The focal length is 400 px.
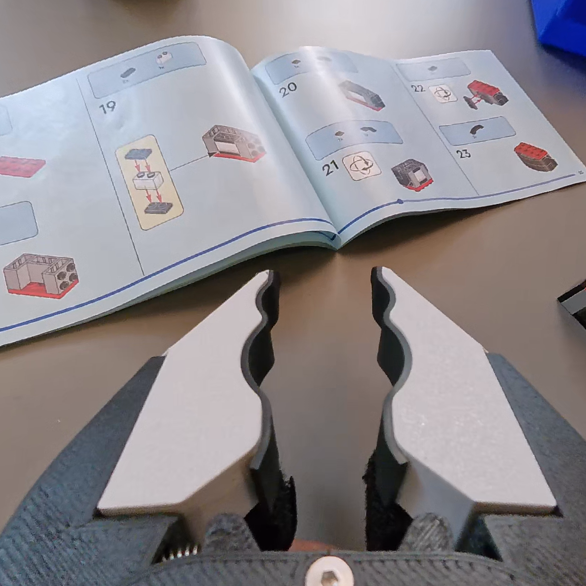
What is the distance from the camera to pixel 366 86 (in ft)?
0.785

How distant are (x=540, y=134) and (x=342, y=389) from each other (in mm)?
227

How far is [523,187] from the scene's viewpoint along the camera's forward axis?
0.763ft

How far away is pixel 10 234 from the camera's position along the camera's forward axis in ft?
0.578

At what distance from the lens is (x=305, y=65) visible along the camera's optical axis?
23.3 cm

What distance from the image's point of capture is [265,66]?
0.779ft

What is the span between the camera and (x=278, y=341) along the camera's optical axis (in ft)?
0.557

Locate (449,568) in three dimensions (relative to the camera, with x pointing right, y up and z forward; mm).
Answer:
(21, -36, 48)

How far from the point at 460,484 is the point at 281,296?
12.6 centimetres

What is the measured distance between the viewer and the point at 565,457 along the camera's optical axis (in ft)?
0.211

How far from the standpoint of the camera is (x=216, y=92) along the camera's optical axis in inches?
7.82

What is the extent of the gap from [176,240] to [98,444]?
0.106 m

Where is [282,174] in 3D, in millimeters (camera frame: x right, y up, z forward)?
(-3, 53, 185)

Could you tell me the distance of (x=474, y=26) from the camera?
0.308 m

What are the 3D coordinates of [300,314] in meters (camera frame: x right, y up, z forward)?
(0.004, -0.010, 0.177)

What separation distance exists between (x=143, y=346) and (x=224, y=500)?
108 mm
